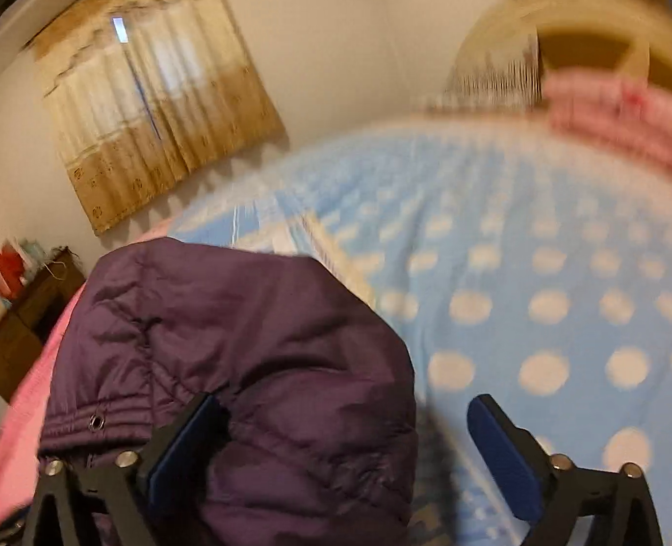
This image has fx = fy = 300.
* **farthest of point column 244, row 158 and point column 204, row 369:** Point column 244, row 158
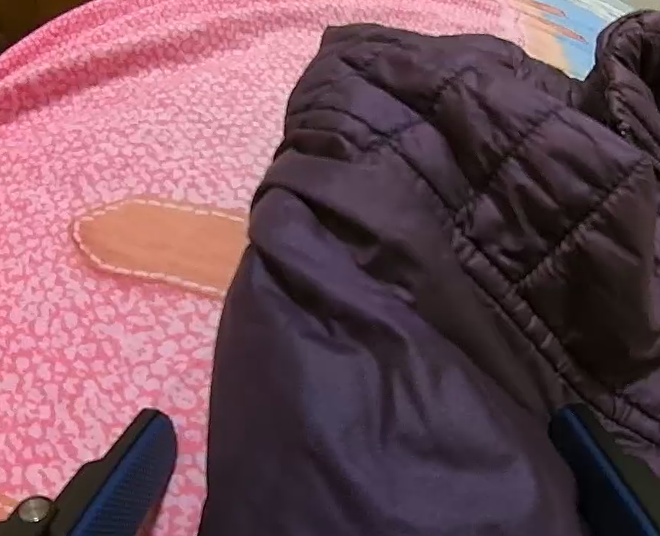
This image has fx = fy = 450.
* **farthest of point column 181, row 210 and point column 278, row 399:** Point column 181, row 210
